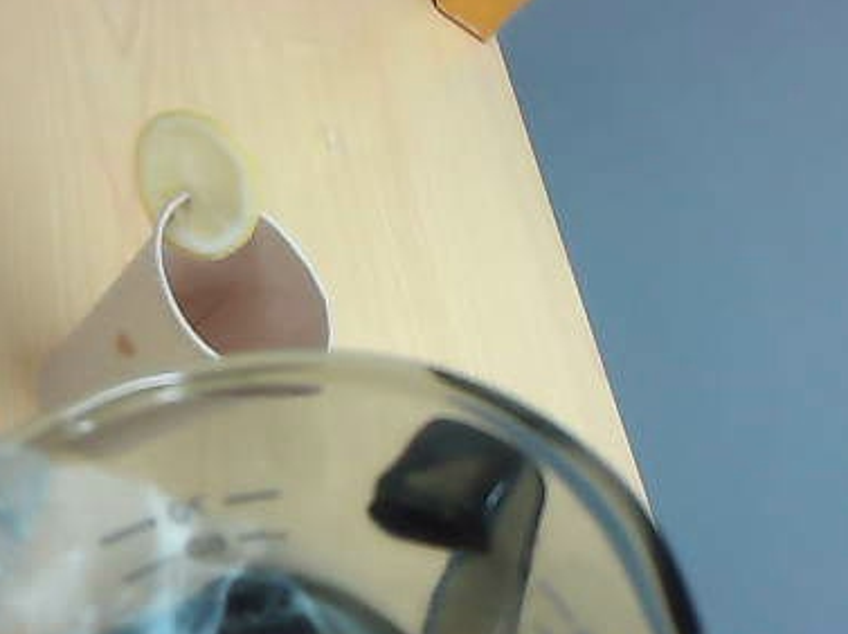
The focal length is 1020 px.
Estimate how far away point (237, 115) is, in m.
0.557
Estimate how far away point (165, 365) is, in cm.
33.3
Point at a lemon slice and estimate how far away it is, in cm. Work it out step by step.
Location: (187, 154)
Endpoints: (175, 112), (213, 258)
Apparent size = √((213 - 175)² + (258 - 112)²) = 151 px
Real size ≈ 4.9 cm
Depth = focal length × real size / apparent size = 1020 × 4.9 / 151 = 33.1 cm
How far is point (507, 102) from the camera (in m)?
0.838
